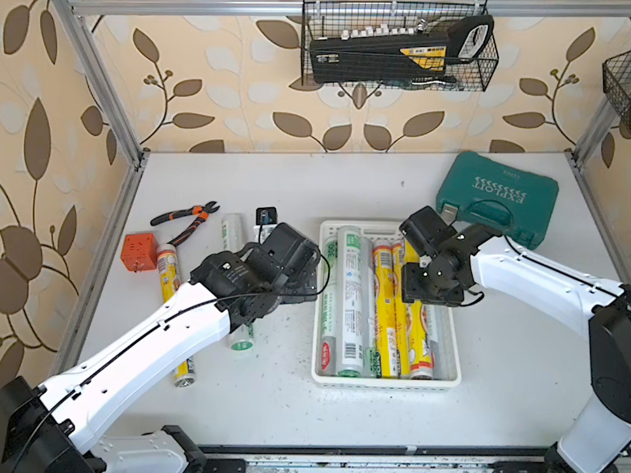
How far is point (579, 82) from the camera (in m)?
1.093
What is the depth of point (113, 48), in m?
1.023
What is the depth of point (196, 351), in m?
0.504
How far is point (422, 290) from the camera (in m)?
0.804
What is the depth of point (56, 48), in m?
0.937
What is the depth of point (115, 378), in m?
0.439
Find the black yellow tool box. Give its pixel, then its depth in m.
(427, 49), 0.823 m
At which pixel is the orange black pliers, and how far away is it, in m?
(202, 212), 1.095 m
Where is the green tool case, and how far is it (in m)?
(477, 189), 1.091 m
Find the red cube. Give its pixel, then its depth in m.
(139, 252), 0.982 m
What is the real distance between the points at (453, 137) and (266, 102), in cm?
48.9
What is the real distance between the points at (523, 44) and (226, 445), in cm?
99.0
